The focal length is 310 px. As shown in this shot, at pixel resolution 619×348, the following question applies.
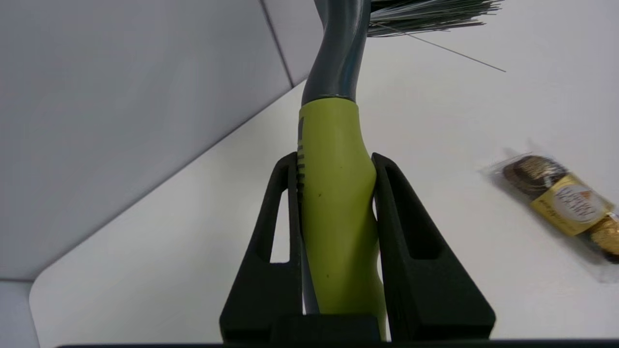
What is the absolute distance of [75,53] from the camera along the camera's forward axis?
248 mm

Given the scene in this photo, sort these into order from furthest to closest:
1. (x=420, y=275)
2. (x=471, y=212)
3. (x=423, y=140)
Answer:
(x=423, y=140), (x=471, y=212), (x=420, y=275)

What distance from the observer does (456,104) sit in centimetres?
37.5

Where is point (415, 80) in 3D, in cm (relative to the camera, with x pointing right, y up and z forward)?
(12.9, 12.5, 39.9)

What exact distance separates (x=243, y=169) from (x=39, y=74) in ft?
0.688

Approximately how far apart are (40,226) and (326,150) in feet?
1.319

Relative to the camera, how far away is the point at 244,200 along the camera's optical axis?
0.378 meters

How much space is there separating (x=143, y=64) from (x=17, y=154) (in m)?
0.136

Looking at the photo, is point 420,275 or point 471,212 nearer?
point 420,275

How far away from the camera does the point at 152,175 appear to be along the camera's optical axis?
38.6 cm

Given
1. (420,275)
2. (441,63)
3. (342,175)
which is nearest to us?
(420,275)

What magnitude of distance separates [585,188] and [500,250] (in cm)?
9.3

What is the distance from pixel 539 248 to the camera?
0.982 ft

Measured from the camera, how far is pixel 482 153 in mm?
345

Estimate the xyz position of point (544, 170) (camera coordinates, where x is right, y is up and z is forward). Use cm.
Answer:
(21.9, 0.7, 29.4)

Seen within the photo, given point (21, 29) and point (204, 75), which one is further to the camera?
point (204, 75)

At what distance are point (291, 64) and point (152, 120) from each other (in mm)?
178

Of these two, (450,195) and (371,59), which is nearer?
(450,195)

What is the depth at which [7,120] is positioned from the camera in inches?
9.95

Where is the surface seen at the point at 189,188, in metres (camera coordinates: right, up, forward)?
(-0.159, -0.013, 0.398)

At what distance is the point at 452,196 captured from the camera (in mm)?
334

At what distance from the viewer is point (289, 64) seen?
39.0 centimetres

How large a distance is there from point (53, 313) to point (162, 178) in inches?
7.91
